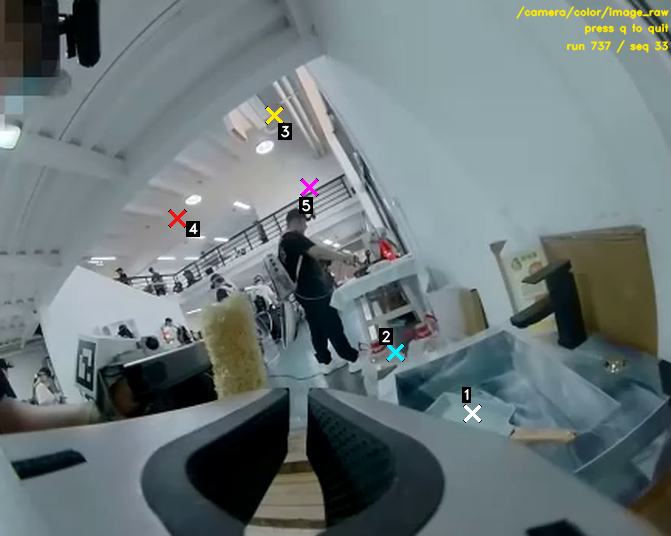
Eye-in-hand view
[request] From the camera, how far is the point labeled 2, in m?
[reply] 1.22 m
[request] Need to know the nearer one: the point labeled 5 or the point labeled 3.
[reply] The point labeled 3
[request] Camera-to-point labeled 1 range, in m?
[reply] 0.49 m
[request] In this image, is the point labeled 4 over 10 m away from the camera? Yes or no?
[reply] No
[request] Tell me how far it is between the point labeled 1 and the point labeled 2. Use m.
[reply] 0.74 m
